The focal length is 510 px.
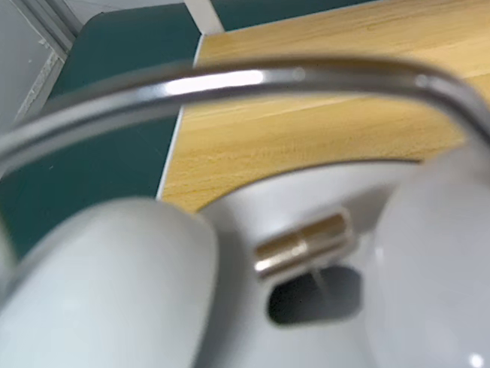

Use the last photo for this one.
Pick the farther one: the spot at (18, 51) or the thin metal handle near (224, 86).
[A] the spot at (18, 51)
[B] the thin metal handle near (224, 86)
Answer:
A
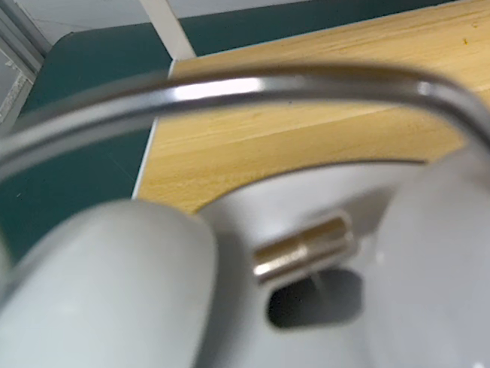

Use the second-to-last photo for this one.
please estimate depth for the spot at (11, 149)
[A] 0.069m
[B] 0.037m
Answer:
A
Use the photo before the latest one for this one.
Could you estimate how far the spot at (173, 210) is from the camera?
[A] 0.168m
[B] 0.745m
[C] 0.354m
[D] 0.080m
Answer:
D
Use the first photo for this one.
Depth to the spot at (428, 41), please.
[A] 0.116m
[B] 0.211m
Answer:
B
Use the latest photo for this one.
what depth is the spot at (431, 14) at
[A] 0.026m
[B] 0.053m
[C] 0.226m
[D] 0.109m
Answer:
C
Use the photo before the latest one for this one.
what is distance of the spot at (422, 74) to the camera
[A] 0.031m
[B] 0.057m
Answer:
B
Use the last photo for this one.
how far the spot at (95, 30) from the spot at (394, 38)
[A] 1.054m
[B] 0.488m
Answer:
B
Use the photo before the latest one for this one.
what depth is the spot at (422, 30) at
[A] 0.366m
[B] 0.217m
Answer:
B
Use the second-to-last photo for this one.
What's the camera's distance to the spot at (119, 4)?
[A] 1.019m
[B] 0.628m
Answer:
B
